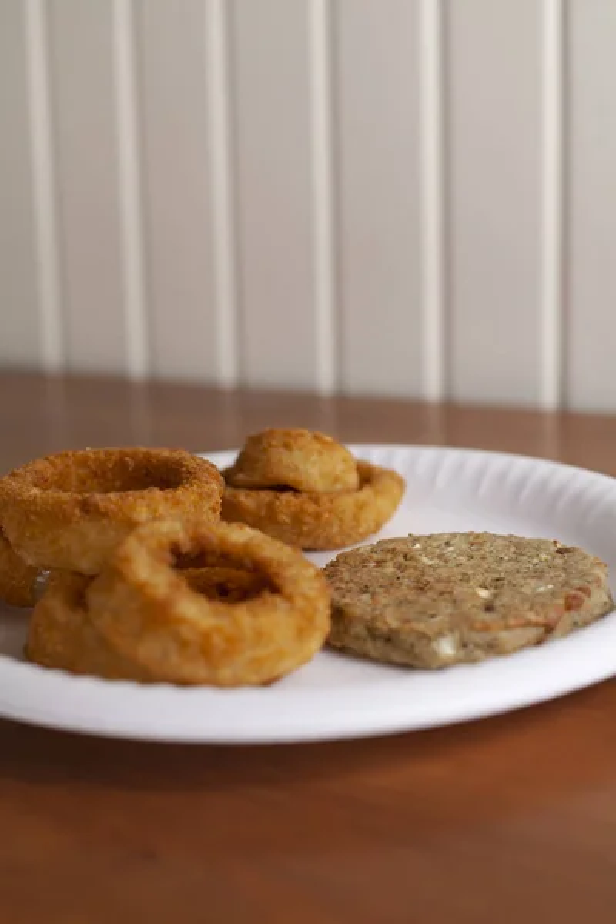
Prompt: depth from camera for the fried food piece at pixel x=202, y=622
Response: 57 cm

Prompt: Pixel x=225, y=650 is how far from the camera?
Response: 57 cm

Prompt: Give me the depth of pixel x=83, y=562.
Response: 63 cm

Prompt: How far back from the lens is pixel x=127, y=627?
Response: 58 cm

Prompt: How far is pixel x=225, y=650 away from the fried food piece at pixel x=202, y=622?
Response: 1 cm

Prompt: Compute the depth of pixel x=527, y=595 in camera coordinates.
Response: 65 cm

